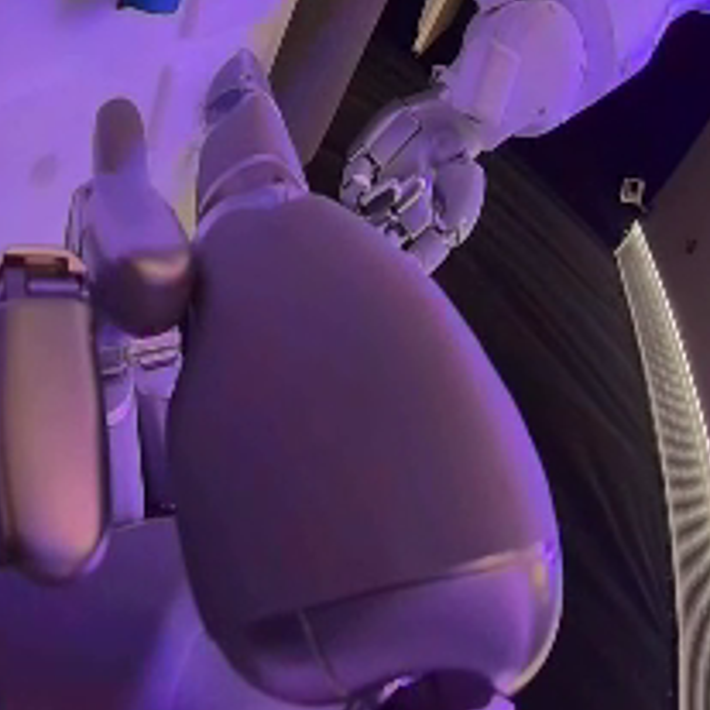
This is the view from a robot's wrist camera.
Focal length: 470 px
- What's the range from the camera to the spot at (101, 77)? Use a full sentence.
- The distance between the camera and the spot at (101, 77) comes out to 174mm.
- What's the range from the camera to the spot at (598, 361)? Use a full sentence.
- The distance between the camera and the spot at (598, 361) comes out to 2127mm.
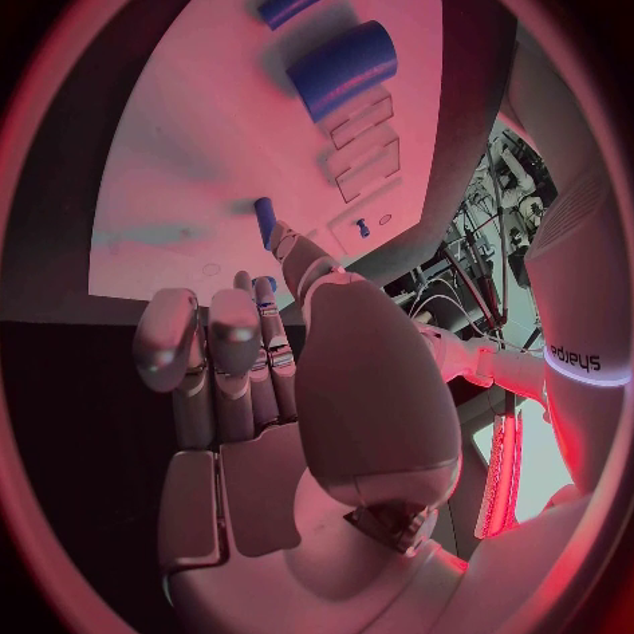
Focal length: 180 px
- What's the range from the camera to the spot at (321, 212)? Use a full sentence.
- The distance between the camera and the spot at (321, 212) comes out to 203mm.
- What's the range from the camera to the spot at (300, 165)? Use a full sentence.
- The distance between the camera and the spot at (300, 165) comes out to 138mm.
